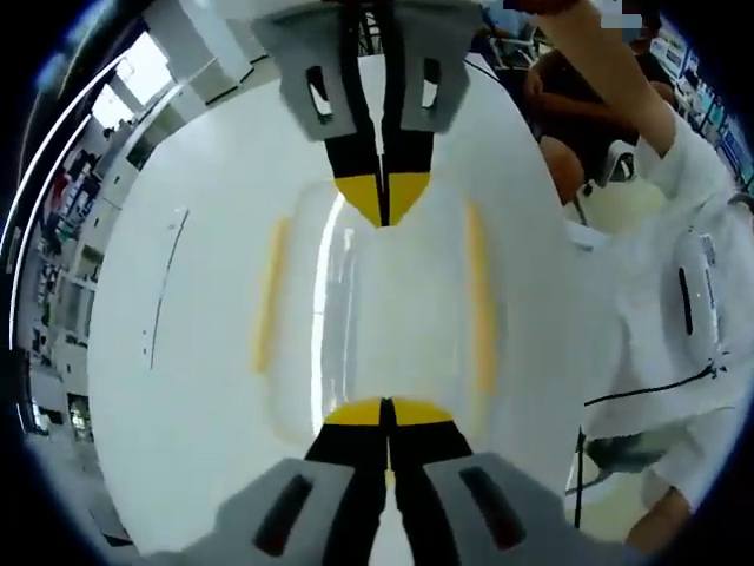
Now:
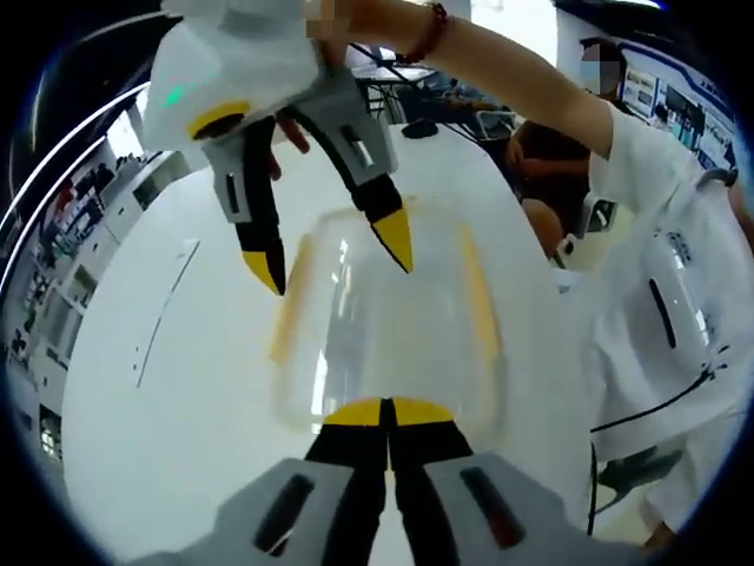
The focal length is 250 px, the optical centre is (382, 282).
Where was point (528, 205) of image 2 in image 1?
[546, 146]
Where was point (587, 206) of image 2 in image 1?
[612, 156]
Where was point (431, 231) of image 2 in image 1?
[435, 188]
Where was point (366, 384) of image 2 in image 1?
[360, 372]
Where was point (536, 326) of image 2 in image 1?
[544, 316]
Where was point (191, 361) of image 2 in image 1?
[195, 344]
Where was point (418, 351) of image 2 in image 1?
[413, 339]
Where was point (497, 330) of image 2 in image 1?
[501, 319]
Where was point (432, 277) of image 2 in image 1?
[434, 249]
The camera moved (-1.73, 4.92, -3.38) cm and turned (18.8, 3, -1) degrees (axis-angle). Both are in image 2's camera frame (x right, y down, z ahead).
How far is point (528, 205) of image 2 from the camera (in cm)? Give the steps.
In image 1: (546, 146)
Lens distortion: too large to triangulate
Depth by eye ~ 65.2 cm
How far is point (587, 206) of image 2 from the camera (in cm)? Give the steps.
In image 1: (612, 156)
Lens distortion: too large to triangulate
Depth by eye ~ 59.9 cm
